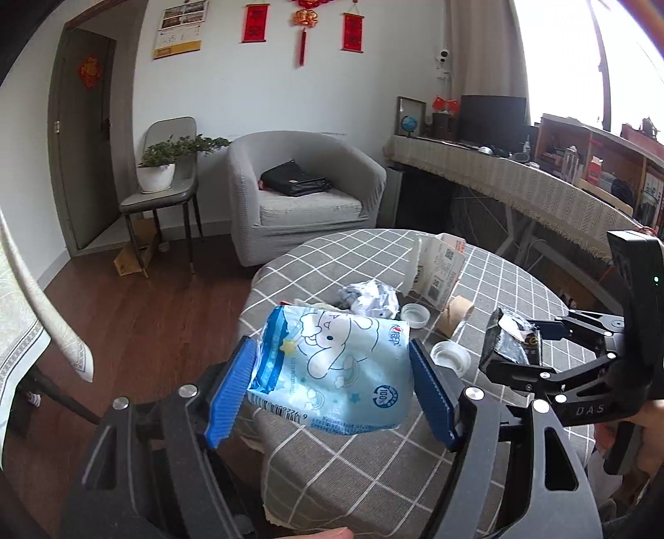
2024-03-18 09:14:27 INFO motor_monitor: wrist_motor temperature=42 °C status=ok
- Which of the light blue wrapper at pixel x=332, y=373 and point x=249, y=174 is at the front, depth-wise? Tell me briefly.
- The light blue wrapper at pixel x=332, y=373 is closer.
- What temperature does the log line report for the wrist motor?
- The log reports a wrist motor temperature of 42 °C.
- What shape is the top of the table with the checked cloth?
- Round
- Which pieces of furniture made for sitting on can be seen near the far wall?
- A grey armchair and a grey chair with dark legs
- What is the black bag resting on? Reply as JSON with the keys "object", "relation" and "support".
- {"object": "black bag", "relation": "on", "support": "grey armchair"}
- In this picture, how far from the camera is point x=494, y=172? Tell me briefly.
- It's 85.3 centimetres away.
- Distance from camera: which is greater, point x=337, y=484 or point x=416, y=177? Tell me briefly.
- Probably point x=416, y=177.
